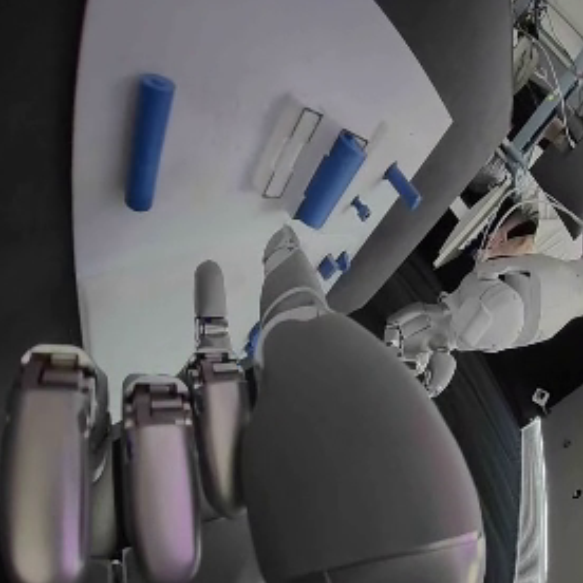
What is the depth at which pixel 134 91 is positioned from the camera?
3.94 inches

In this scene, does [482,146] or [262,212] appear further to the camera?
[482,146]

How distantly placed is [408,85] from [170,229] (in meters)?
0.22

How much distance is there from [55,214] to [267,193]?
12.9 cm

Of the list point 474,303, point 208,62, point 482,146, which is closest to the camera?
point 208,62

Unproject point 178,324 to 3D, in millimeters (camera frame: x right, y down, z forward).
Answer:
(-101, 22, 241)

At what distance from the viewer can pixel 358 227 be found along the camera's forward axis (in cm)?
36.9

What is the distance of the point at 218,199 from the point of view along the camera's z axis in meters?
0.18

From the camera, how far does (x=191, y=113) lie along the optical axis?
127 mm

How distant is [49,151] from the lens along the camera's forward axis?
89 mm

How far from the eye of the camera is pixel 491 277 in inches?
14.82

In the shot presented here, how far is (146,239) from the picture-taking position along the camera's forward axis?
0.16 meters

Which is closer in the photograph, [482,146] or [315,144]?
[315,144]

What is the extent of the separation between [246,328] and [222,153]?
0.728 feet

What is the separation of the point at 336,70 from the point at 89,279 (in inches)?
7.30

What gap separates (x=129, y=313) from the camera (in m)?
0.19

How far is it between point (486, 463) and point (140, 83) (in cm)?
230.2

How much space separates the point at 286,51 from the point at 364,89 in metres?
0.08

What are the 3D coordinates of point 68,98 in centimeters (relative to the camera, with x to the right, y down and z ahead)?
(-8.5, -6.6, 8.3)

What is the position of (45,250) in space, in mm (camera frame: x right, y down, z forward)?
(-125, -22, 113)

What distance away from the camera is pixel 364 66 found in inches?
7.02

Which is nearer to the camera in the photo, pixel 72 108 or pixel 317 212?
pixel 72 108

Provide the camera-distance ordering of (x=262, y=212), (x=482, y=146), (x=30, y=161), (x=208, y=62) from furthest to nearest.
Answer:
(x=482, y=146)
(x=262, y=212)
(x=208, y=62)
(x=30, y=161)
